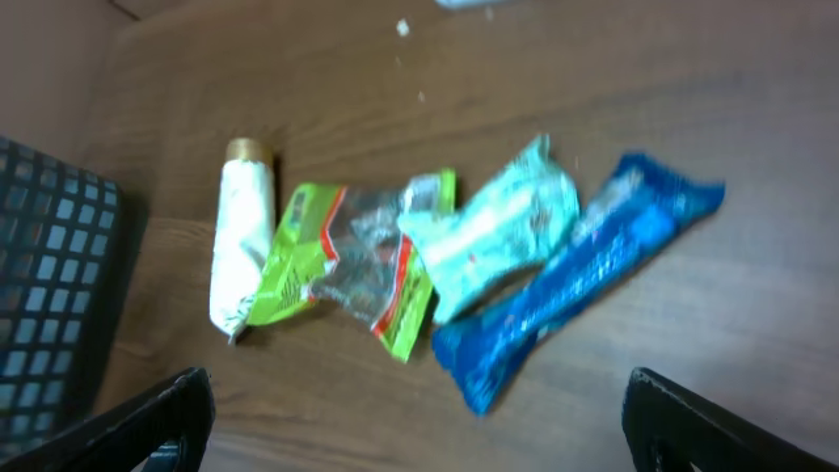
After turning this image 90 degrees to the left, is the blue wrapper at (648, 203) in the bottom or top half?
top
Sharing only one half of the picture, left or right, which half would mostly leave out the blue wrapper?
left
